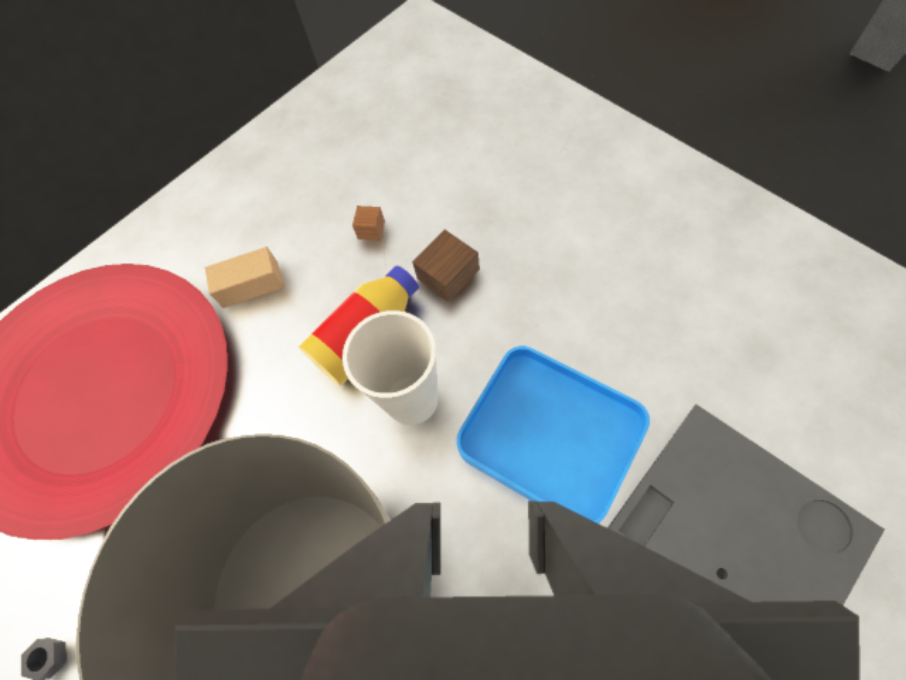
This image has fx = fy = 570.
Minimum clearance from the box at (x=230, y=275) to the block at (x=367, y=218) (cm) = 8
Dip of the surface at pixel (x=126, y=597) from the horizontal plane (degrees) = 84
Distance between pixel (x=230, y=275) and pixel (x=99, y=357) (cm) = 15
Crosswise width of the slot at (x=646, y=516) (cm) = 2
